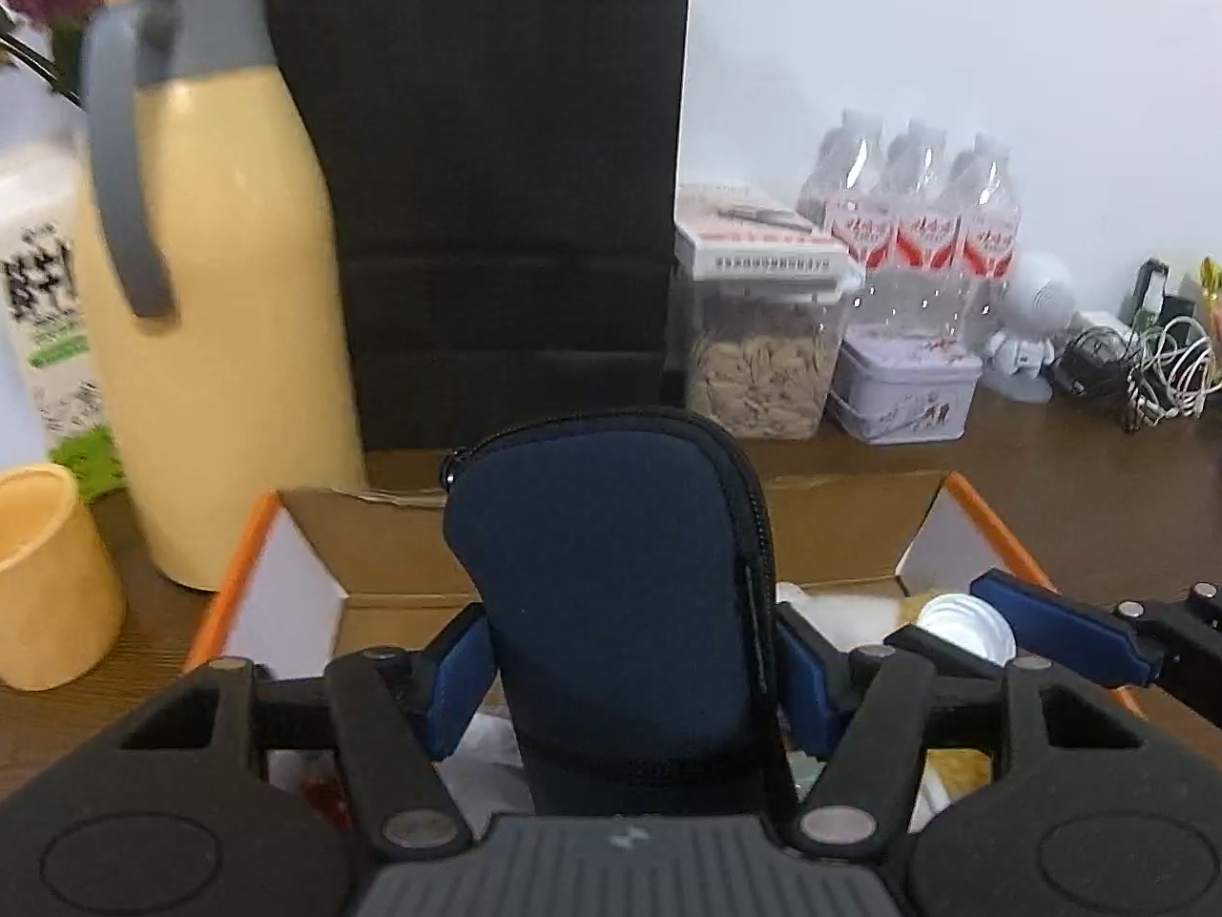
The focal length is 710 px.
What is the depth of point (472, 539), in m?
0.125
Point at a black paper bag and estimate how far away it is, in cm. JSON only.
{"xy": [494, 190], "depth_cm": 39.0}
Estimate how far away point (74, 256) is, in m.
0.240
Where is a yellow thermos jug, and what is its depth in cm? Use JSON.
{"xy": [227, 343], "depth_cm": 26.5}
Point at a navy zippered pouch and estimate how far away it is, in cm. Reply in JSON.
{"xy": [618, 600], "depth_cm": 12.2}
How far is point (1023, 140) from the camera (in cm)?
52.4
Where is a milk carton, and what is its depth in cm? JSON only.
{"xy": [46, 304], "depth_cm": 30.5}
